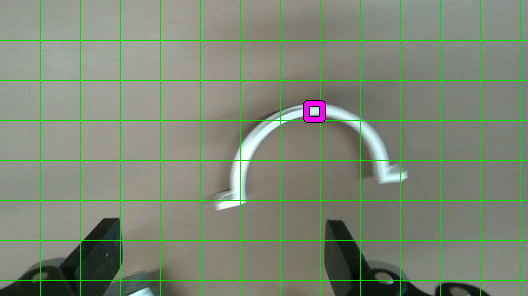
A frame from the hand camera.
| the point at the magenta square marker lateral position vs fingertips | Right: 3 in |
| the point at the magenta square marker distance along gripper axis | 7 in |
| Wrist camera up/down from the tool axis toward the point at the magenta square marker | Up |
